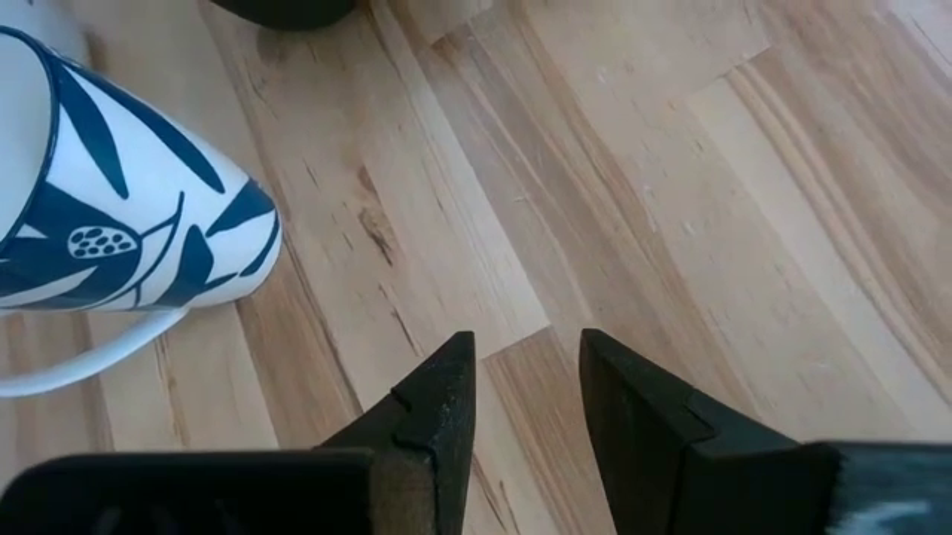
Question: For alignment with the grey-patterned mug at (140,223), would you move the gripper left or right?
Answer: Left

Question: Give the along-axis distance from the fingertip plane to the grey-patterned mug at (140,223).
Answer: 5.3 cm

